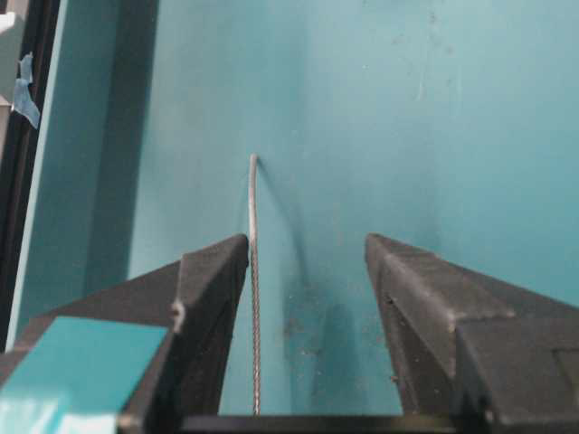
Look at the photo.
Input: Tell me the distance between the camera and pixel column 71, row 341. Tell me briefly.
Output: 7.9 cm or so.
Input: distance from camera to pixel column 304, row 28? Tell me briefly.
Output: Approximately 21.2 cm.
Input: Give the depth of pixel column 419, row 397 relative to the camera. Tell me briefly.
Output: Around 11.8 cm.
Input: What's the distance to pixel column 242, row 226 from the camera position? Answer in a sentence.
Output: It's 19.5 cm away.
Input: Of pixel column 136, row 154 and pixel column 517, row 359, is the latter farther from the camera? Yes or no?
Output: no
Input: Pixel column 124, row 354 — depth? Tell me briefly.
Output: 7.6 cm or so.
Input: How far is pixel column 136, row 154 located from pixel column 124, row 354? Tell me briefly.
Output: approx 13.4 cm
